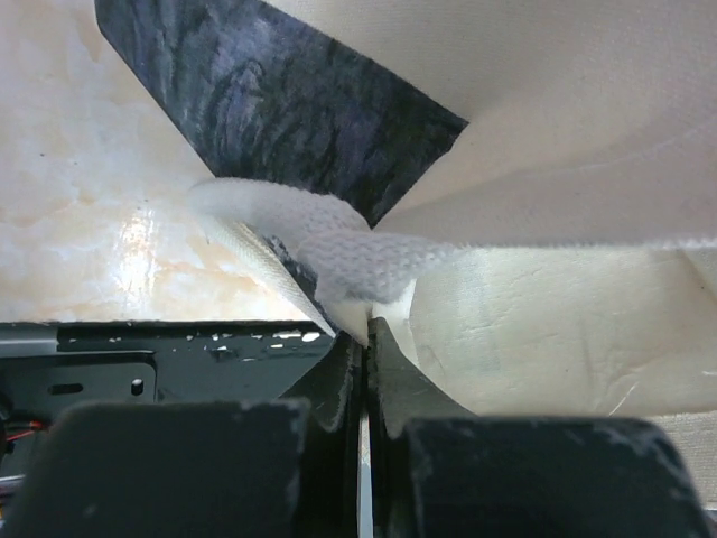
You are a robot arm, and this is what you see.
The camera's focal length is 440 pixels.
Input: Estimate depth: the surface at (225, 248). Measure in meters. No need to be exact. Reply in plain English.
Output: The surface at (225, 248) appears at a camera distance of 0.25 m.
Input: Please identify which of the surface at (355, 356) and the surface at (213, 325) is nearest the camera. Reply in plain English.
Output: Checking the surface at (355, 356) against the surface at (213, 325), the one with less depth is the surface at (355, 356).
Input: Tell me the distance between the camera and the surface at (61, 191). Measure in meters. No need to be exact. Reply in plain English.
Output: The surface at (61, 191) is at a depth of 0.21 m.
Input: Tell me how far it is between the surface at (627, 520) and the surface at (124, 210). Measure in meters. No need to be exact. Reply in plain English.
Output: The distance of the surface at (627, 520) from the surface at (124, 210) is about 0.24 m.
